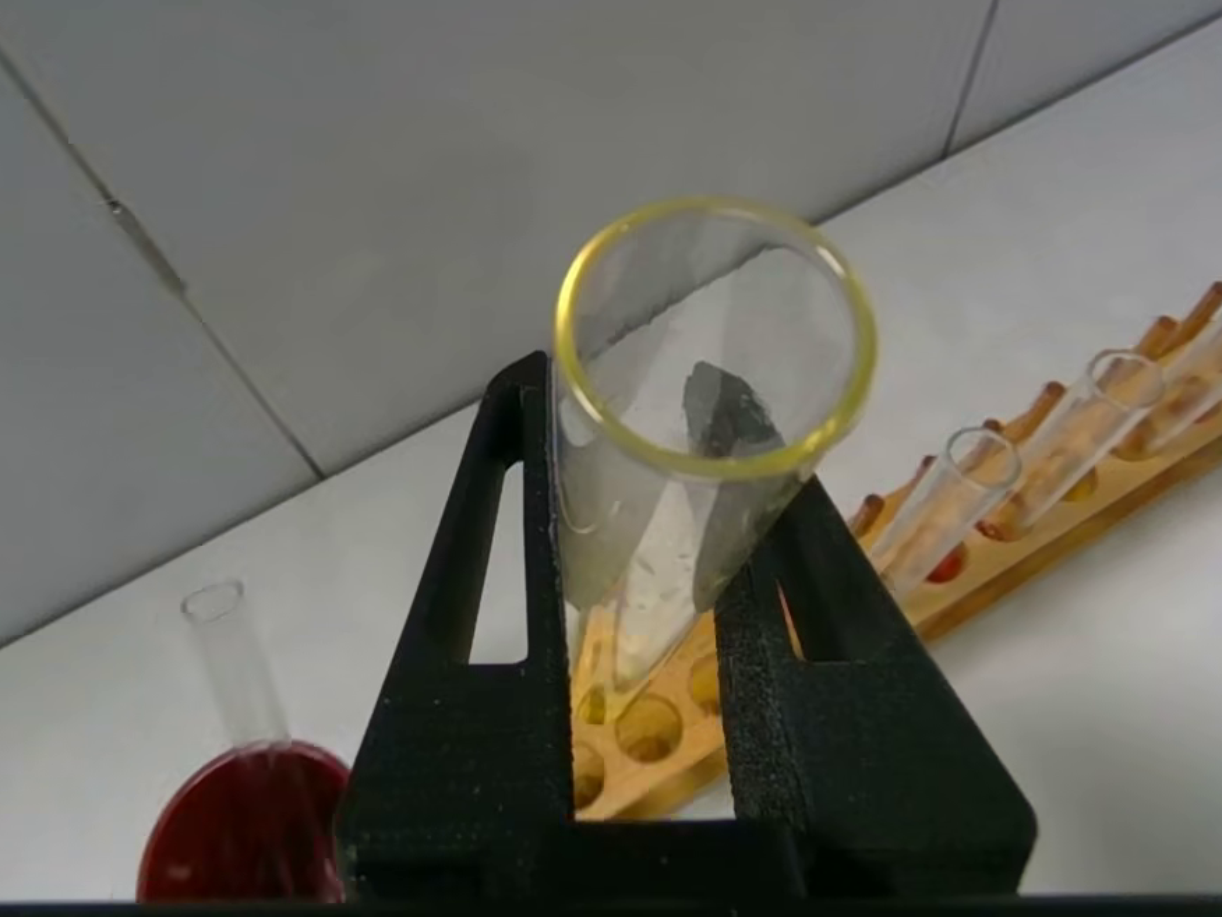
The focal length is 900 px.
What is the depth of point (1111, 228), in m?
0.484
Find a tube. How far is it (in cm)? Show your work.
Position in the image: (971, 476)
Opposite edges: (914, 486), (967, 532)
Apparent size = √((967 − 914)² + (532 − 486)²) = 70 px
Real size ≈ 2.4 cm
Distance = focal length × real size ÷ apparent size = 900 × 2.4 ÷ 70 = 30.9 cm
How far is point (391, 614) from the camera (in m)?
0.426
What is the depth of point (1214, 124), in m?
0.512
